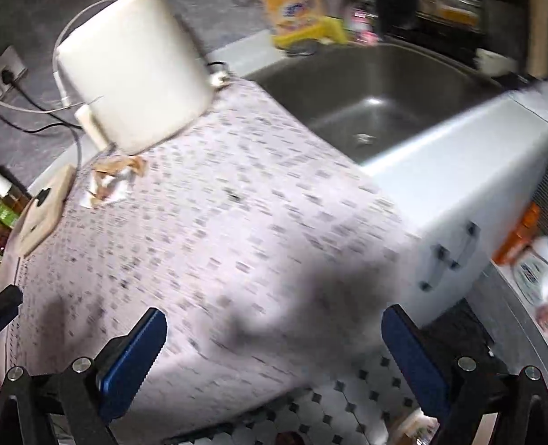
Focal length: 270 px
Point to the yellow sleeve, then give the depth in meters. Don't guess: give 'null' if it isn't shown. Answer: null
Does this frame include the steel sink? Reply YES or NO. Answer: YES
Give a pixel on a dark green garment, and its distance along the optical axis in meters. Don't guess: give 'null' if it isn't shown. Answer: null
